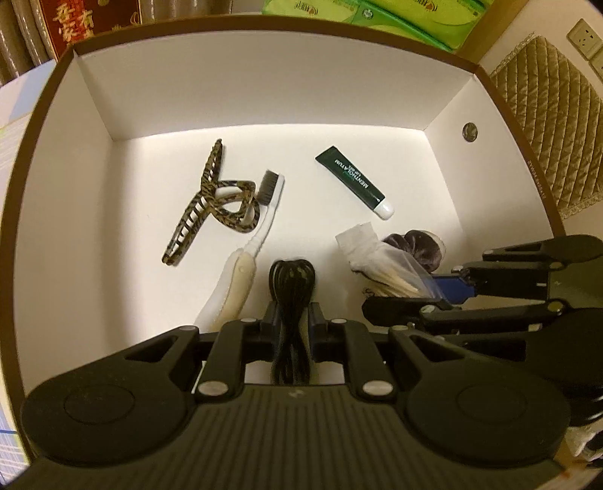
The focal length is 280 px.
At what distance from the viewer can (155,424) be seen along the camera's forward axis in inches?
1.75

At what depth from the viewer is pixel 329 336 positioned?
0.332 ft

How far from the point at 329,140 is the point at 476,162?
6.35 inches

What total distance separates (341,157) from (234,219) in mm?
120

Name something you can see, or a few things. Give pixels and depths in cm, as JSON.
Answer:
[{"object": "white toothbrush", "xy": [263, 227], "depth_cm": 22.5}, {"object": "large box", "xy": [94, 98], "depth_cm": 15.9}]

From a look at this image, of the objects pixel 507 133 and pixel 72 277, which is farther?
pixel 507 133

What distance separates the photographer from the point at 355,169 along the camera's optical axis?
0.26 meters

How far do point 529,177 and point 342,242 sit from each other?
0.624ft

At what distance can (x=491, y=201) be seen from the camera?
235 mm

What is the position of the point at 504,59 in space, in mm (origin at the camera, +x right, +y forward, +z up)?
(604, 511, 528)

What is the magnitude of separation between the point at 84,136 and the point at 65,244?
87 millimetres

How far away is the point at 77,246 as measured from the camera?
16.7 centimetres

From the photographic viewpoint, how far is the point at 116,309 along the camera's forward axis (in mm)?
180

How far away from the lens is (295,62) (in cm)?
18.9

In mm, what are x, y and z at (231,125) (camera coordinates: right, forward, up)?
(-61, 248, 110)

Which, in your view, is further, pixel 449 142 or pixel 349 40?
pixel 449 142

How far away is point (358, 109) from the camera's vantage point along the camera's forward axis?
0.26m

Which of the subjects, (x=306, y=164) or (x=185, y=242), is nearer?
(x=185, y=242)
